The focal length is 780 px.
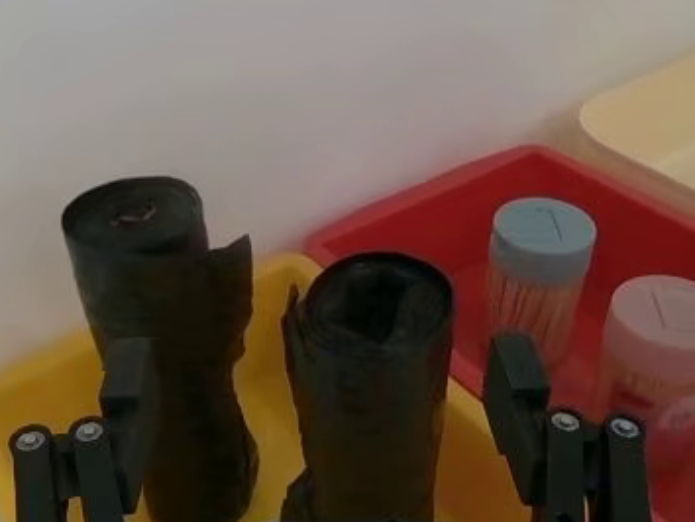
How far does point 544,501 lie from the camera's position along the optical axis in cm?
13.9

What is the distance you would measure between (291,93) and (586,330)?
21.6 centimetres

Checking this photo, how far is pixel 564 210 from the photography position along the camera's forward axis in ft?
1.303

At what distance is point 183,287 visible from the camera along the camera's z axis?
241 millimetres

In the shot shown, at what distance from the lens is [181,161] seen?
0.341 m

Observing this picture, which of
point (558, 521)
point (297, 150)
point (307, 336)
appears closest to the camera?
point (558, 521)

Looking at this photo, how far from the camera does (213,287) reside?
0.245 metres

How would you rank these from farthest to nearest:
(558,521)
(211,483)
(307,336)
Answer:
(211,483) → (307,336) → (558,521)

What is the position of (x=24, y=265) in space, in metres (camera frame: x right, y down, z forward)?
(-0.132, 0.002, 0.308)

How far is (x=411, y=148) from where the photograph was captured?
44.1 cm

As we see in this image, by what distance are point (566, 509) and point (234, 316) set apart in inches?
5.84

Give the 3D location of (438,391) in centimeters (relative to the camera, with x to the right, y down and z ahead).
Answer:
(2.6, 3.7, 22.1)

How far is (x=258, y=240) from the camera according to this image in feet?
1.290

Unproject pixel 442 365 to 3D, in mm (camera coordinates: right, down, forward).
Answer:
(26, 29, 217)

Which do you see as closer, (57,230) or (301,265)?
(57,230)

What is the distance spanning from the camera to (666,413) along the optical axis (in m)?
0.336

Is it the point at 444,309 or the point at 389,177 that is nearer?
the point at 444,309

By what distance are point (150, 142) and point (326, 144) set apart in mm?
102

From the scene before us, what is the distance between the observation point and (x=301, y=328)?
0.682 feet

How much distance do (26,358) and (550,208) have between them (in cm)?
26.2

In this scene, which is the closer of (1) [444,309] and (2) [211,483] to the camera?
(1) [444,309]

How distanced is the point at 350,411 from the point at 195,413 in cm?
9.4

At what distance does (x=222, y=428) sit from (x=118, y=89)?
5.55 inches
